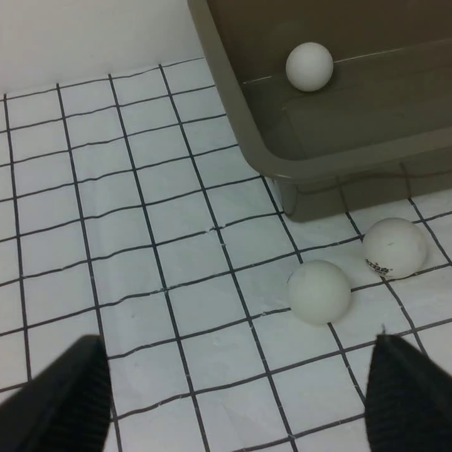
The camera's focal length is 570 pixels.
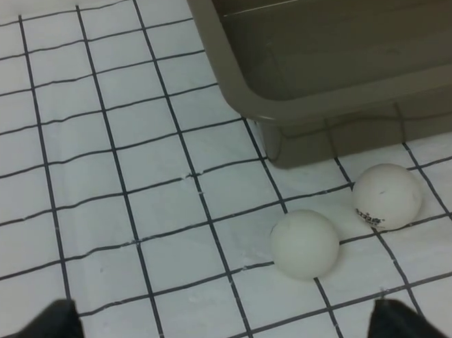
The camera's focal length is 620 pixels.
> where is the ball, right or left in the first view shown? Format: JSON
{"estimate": "right"}
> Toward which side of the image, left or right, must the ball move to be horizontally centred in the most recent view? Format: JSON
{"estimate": "left"}
